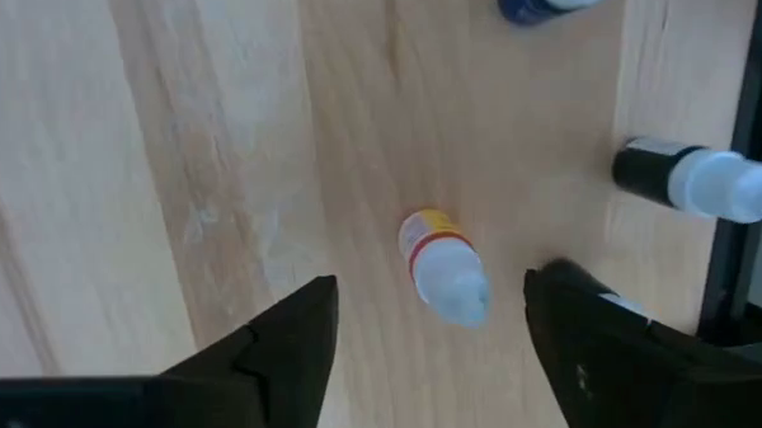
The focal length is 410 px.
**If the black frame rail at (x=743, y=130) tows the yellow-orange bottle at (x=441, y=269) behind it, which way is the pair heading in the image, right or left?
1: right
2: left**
1

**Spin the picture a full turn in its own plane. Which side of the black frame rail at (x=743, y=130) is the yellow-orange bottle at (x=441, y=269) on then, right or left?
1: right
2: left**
2

